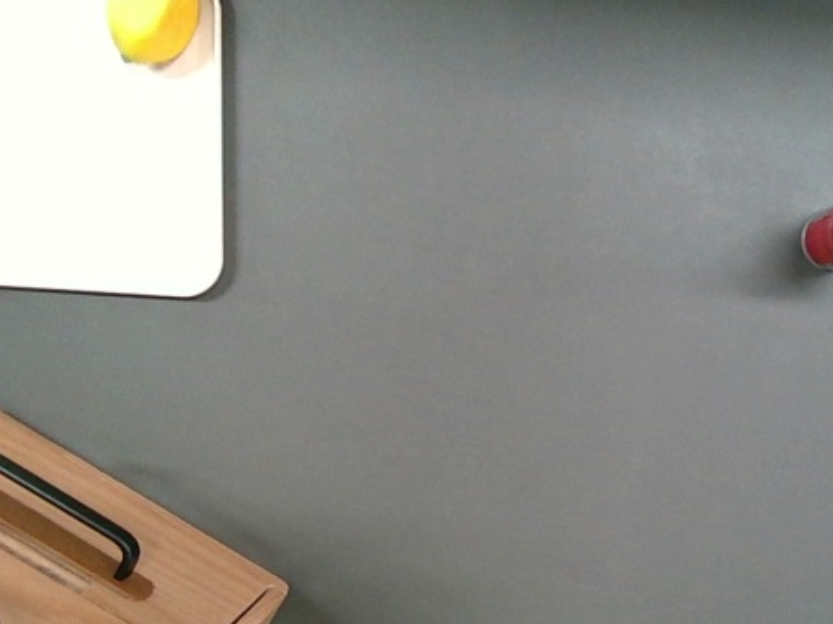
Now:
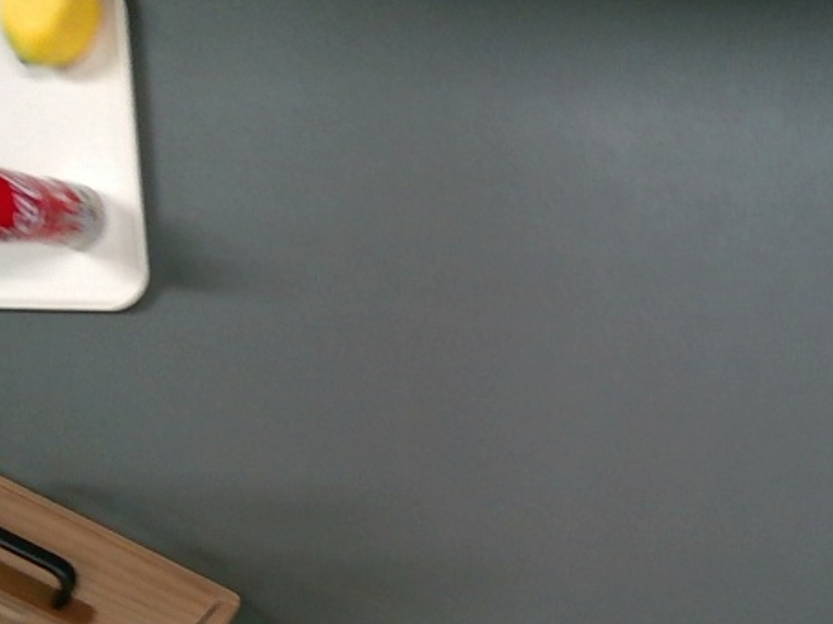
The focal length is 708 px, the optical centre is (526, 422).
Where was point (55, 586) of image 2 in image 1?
[118, 559]
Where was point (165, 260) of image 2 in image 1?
[240, 251]
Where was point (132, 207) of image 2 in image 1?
[214, 200]
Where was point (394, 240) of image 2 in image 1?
[461, 242]
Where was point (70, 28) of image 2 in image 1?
[169, 29]
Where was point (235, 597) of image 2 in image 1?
[284, 585]
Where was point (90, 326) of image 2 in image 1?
[165, 312]
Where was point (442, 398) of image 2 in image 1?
[498, 398]
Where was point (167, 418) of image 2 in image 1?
[231, 404]
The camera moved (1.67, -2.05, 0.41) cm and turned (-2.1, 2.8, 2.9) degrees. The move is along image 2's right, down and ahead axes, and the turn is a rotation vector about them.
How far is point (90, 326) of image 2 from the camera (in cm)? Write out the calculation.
Same point in image 1: (165, 312)
Lens distortion: small
Without the rotation = (165, 312) rotated by (2.1, -2.8, -2.9) degrees = (112, 302)
Shift in y = 302 - 326 = -24 px
Pixels from centre = 302 - 422 = -120 px
Depth = (focal length * move down - pixels from centre * move ahead) / shift = (708 * (-2.05) - (-120) * 0.41) / (-24) = (-1451.4 - (-49.2)) / (-24) = -1402.2 / (-24) = 58.4 cm
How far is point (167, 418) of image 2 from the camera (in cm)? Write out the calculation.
Same point in image 1: (231, 404)
Lens distortion: small
Without the rotation = (231, 404) rotated by (2.1, -2.8, -2.9) degrees = (188, 394)
Shift in y = 394 - 418 = -24 px
Pixels from centre = 394 - 422 = -28 px
Depth = (focal length * move down - pixels from centre * move ahead) / shift = (708 * (-2.05) - (-28) * 0.41) / (-24) = (-1451.4 - (-11.48)) / (-24) = -1439.92 / (-24) = 60.0 cm
